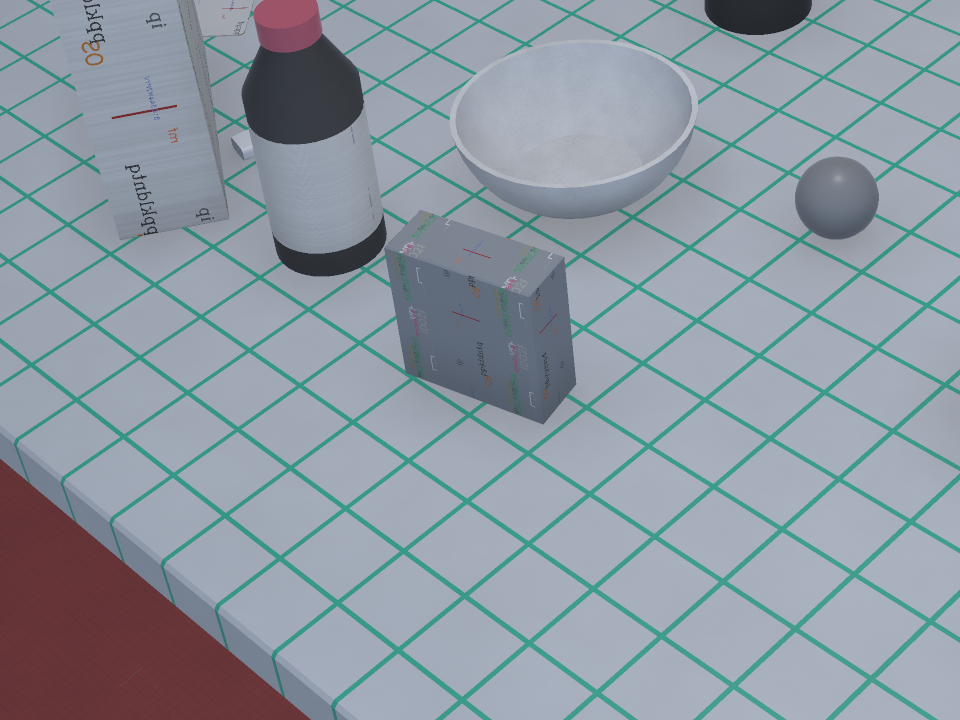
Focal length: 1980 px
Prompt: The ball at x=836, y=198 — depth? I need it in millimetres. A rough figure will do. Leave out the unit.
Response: 931

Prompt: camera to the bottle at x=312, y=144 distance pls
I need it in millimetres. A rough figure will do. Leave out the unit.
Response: 922

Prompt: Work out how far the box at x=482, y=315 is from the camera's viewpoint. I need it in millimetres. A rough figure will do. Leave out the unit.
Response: 859

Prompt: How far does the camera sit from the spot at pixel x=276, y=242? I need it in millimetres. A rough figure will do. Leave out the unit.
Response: 982

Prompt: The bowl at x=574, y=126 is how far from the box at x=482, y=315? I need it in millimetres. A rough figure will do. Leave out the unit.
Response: 208

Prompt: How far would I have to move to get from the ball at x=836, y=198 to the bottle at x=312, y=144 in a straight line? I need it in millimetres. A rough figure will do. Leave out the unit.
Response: 247

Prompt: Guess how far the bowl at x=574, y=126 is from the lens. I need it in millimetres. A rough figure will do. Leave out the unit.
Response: 1034

